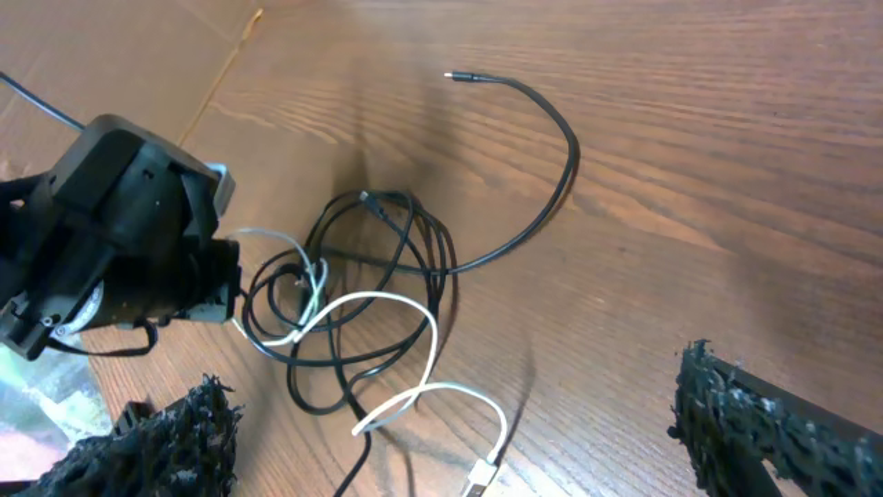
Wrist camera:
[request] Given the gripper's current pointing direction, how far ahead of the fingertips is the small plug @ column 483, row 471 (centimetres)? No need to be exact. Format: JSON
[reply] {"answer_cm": 13}
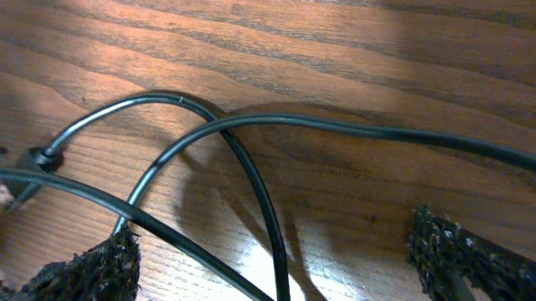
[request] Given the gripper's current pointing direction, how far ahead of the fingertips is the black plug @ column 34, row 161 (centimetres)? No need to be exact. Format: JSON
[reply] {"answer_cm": 4}
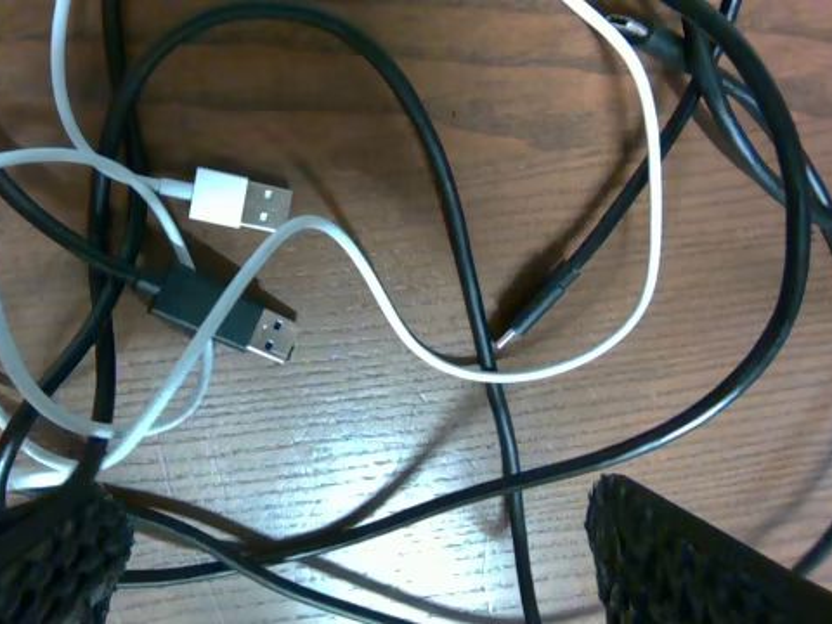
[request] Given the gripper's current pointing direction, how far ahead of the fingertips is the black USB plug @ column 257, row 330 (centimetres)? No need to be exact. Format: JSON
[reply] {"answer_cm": 7}
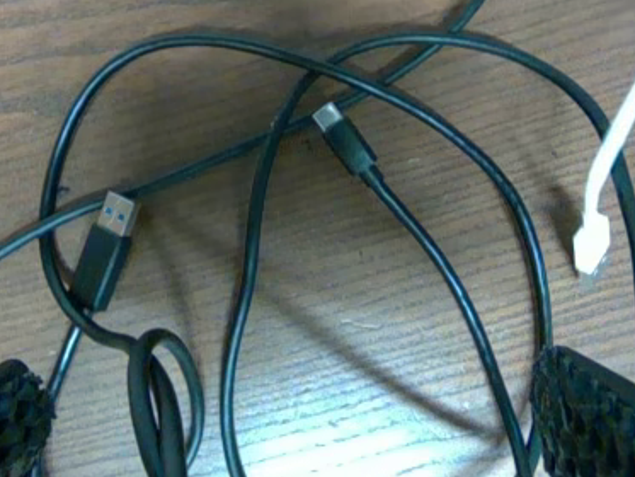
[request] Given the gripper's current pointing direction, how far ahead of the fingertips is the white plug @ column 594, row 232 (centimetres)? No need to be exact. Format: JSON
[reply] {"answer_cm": 10}
